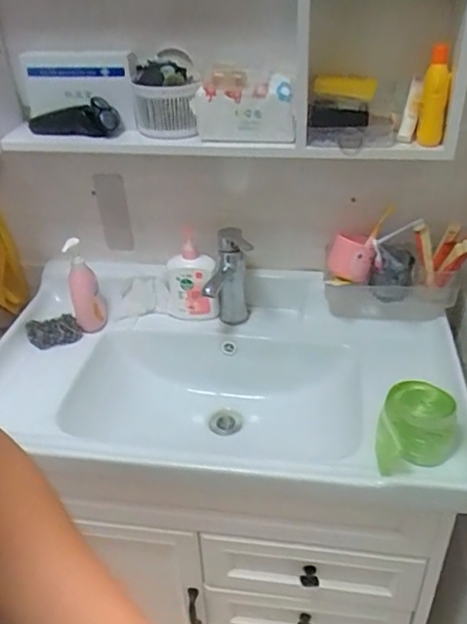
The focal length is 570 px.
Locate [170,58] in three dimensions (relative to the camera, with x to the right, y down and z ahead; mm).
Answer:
(-102, -411, 914)

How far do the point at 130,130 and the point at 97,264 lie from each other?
306mm

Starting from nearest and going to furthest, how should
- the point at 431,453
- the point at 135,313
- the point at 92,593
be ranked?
1. the point at 92,593
2. the point at 431,453
3. the point at 135,313

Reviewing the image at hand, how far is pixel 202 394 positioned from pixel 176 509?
264 millimetres

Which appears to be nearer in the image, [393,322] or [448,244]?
[448,244]

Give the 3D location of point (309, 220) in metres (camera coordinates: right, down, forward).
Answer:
(0.137, -0.165, 1.018)

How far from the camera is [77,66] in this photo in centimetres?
90.8

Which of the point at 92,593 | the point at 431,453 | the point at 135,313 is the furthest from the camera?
the point at 135,313

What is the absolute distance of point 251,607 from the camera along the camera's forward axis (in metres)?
0.99

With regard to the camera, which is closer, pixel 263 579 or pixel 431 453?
pixel 431 453

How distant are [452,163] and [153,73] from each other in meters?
0.48

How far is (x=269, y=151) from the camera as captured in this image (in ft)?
2.80

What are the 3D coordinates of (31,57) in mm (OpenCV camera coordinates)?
(-323, -405, 902)

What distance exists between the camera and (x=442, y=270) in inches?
37.70

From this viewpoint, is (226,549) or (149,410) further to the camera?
(149,410)

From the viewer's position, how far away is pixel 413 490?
73.2 cm

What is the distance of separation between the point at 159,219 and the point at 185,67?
0.900ft

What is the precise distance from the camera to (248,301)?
110.7 centimetres

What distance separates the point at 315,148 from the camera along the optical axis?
84.4cm

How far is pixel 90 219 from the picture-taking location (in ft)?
3.61

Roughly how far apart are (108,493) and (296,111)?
2.067 feet

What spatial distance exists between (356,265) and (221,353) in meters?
0.30

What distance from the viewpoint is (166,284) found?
3.558 ft
